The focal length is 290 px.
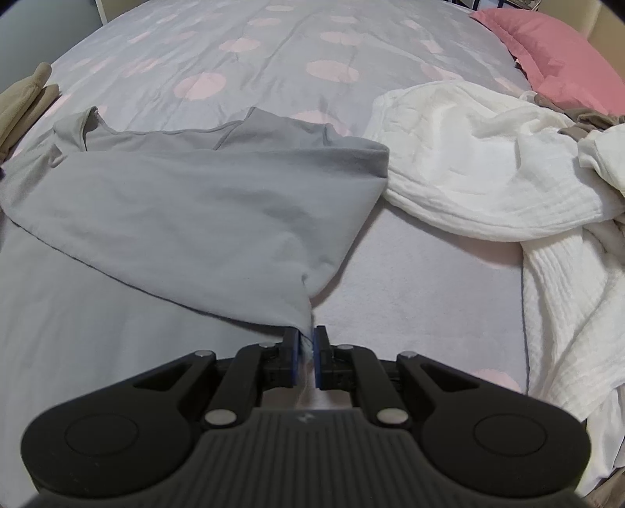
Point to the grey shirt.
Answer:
(188, 203)

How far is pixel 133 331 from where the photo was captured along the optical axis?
0.167m

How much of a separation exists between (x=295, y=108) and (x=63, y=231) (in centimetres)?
27.1

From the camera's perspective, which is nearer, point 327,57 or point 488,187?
point 488,187

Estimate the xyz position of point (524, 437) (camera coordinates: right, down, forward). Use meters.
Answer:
(0.046, 0.038, 0.038)

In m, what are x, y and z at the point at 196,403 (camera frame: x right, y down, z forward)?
(-0.029, 0.038, 0.065)

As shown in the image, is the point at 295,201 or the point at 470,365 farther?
the point at 295,201

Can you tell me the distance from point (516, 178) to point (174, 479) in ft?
0.902

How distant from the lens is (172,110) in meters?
0.285

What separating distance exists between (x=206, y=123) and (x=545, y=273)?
13.43 inches

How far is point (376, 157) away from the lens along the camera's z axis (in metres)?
0.207

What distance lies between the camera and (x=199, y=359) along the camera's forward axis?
0.083m

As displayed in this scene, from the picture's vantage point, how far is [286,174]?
0.223 metres

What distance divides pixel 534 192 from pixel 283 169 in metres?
0.207

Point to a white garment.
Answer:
[488, 164]

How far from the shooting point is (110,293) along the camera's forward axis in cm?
17.9

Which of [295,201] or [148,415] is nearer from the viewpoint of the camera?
[148,415]

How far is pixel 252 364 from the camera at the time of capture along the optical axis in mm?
82

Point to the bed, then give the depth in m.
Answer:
(242, 70), 0.329 m

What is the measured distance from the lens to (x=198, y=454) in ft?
0.137
